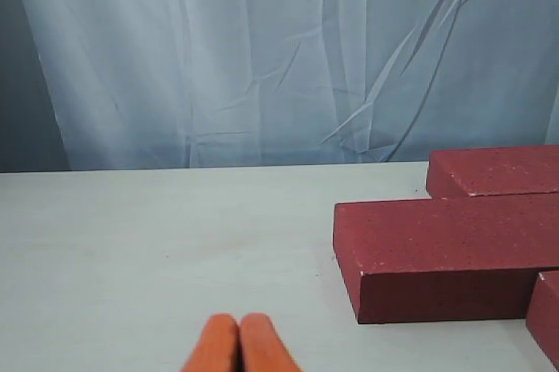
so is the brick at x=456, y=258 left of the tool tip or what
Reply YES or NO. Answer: NO.
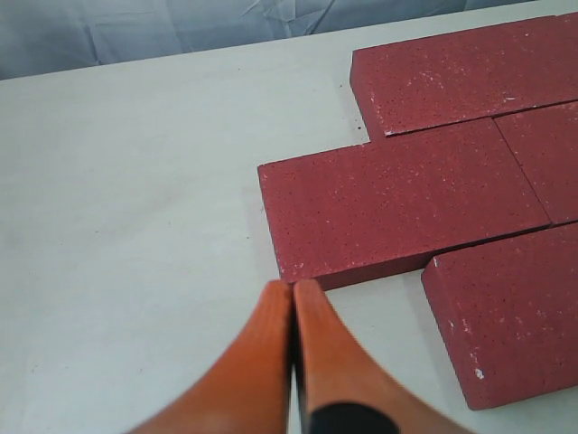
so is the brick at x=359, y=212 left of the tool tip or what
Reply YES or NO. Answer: NO.
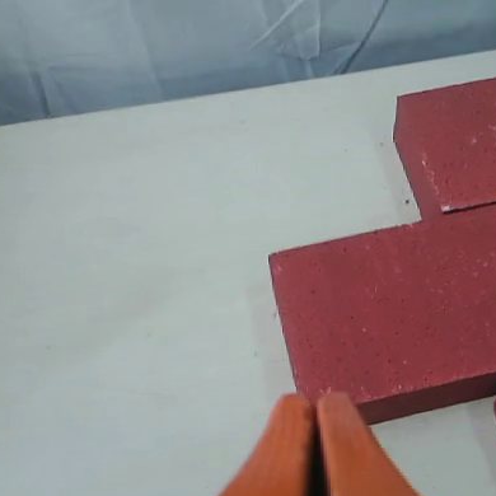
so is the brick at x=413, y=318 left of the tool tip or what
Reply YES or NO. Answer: NO.
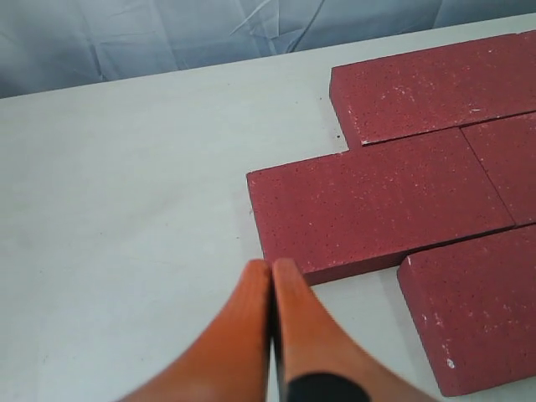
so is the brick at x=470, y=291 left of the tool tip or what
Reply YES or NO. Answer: NO.
